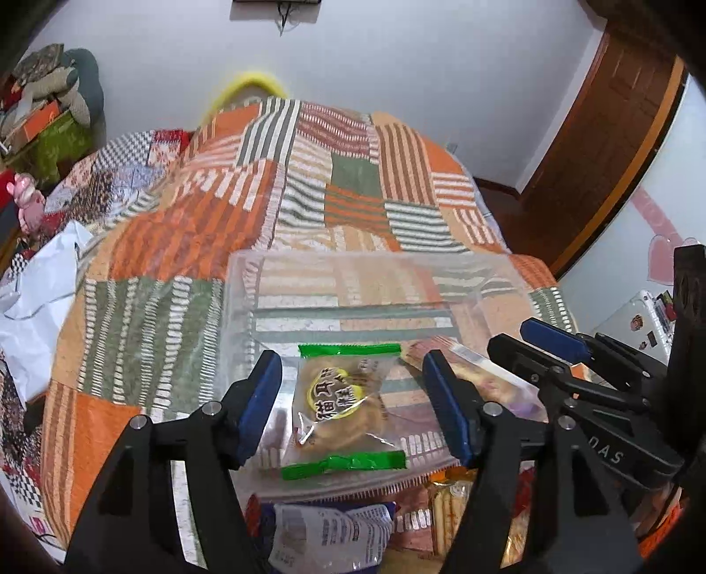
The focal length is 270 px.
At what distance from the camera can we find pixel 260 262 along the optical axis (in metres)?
0.270

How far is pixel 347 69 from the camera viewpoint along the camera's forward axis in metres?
1.069

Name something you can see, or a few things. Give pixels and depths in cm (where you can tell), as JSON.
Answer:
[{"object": "green-edged pastry packet", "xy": [342, 413], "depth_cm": 15.5}, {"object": "clear plastic bin", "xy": [240, 282]}, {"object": "biscuit pack", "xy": [467, 366]}, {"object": "white bag", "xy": [35, 304]}, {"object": "wooden door", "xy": [600, 146]}]

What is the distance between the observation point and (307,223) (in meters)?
0.404

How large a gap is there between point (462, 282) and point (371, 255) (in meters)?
0.120

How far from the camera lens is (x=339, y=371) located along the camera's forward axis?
0.171m

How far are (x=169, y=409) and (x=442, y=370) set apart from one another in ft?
0.667

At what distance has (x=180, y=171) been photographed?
405 millimetres

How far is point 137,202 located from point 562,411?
1.932 feet

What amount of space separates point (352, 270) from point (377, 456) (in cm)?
19.7

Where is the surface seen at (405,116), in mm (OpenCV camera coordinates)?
(306, -1005, 1374)

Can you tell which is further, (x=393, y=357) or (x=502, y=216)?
(x=502, y=216)

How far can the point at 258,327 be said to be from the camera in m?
0.228

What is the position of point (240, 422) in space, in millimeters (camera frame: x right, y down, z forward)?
(-34, 41, 68)

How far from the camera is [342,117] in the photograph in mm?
585

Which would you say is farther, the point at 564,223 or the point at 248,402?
the point at 564,223

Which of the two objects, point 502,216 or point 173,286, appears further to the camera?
point 502,216

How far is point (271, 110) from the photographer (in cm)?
49.5
